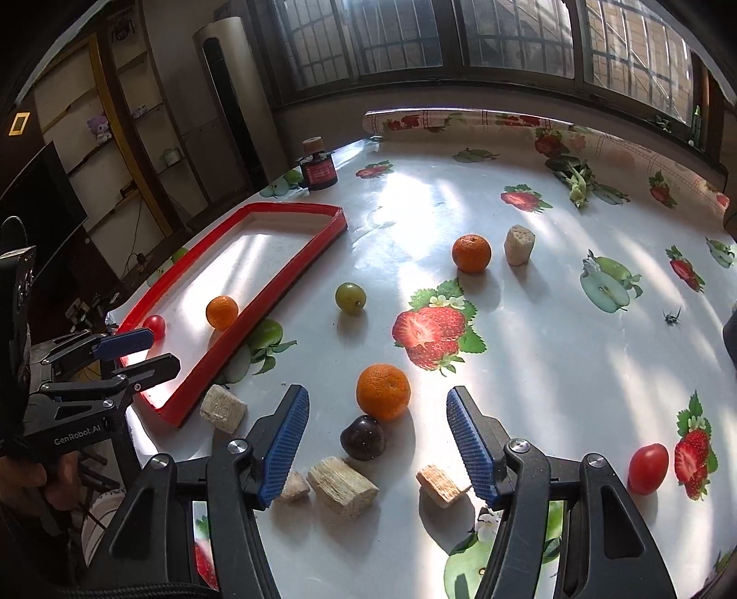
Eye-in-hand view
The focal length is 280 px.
Operator: Out of the spot at pixel [429, 192] and the spot at pixel [514, 95], which one is the farther away?
Robot: the spot at pixel [514, 95]
Operator: Find the depth of the spot at pixel [264, 487]. Use cm.
Robot: roughly 6.4 centimetres
Operator: I'd like to know which is nearer the camera: the spot at pixel [330, 278] or the spot at pixel [416, 172].
Robot: the spot at pixel [330, 278]
